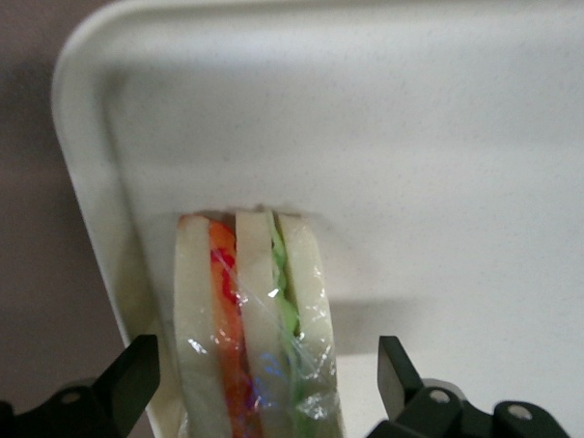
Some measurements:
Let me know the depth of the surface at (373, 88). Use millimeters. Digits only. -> 125
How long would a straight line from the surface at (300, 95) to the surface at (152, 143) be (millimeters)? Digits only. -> 52
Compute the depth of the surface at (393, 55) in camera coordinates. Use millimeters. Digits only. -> 121
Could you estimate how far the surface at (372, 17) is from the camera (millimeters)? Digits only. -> 117
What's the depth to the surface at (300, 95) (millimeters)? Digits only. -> 124
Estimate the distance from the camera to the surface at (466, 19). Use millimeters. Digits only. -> 118
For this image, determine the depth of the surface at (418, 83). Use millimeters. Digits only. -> 125
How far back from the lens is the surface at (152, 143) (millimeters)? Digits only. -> 125
